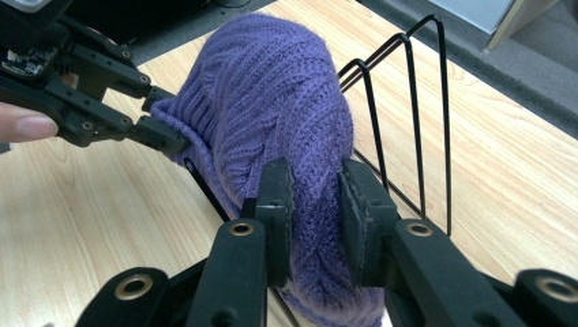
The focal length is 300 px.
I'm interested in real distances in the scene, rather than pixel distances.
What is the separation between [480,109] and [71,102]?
39.7 centimetres

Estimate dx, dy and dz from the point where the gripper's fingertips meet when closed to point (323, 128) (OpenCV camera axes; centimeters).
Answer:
(0.4, -1.9, -0.8)

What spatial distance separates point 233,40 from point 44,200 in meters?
0.305

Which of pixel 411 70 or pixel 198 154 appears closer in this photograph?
pixel 411 70

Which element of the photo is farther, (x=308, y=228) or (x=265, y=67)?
(x=265, y=67)

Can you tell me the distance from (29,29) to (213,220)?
198 mm

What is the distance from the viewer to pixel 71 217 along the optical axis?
306 mm

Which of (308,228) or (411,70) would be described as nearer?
(308,228)

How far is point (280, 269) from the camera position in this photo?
3.09 inches

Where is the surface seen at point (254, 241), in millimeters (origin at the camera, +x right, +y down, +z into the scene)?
(-8, 17, 65)

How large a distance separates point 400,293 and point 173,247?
26.1cm

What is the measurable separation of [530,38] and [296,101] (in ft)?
5.211

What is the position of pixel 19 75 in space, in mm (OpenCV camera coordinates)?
(-147, -48, 161)

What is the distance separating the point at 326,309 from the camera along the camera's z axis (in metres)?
0.095

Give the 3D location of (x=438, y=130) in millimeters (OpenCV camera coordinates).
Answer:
(170, -38, 336)

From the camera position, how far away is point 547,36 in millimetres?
1234

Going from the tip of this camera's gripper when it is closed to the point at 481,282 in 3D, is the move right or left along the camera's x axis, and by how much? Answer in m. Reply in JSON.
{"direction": "right", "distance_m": 0.026}

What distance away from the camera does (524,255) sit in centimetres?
26.2

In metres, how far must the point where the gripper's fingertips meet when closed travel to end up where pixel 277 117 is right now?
0.029

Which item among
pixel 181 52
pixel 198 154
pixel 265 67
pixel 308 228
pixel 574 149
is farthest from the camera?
pixel 181 52

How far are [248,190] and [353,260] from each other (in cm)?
6.2

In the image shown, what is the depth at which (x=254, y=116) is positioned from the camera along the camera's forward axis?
5.13 inches

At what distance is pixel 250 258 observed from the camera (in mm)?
60

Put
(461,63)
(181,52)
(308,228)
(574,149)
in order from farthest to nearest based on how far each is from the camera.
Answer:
1. (461,63)
2. (181,52)
3. (574,149)
4. (308,228)

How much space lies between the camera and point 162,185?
1.047 ft

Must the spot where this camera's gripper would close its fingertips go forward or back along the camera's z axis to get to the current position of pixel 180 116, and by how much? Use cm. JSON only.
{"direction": "forward", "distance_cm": 9.7}

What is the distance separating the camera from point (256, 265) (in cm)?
5.8
